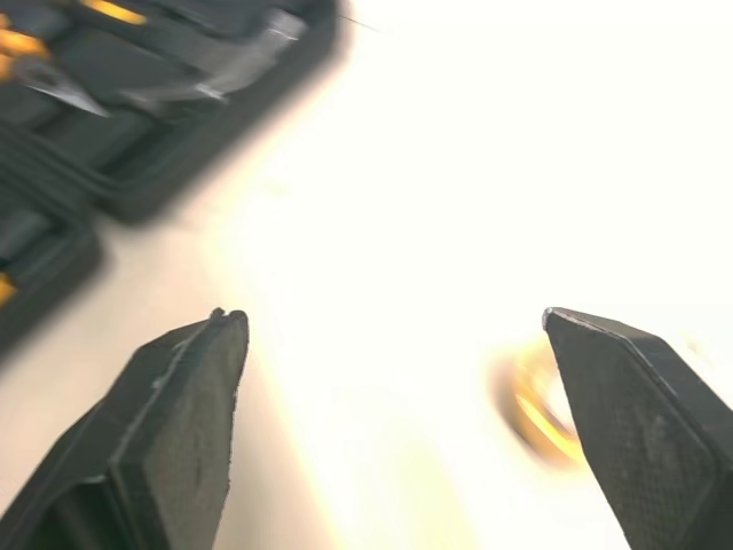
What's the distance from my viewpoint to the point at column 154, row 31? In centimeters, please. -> 26.8 cm from the camera.
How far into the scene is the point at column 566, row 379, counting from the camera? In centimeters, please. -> Around 9.2 cm.
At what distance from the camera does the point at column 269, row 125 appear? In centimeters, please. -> Depth: 25.4 cm.
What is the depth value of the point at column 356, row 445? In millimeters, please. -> 170 mm from the camera.
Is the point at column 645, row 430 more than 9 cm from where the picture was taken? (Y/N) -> N.
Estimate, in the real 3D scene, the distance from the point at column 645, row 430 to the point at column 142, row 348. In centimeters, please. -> About 7.8 cm apart.
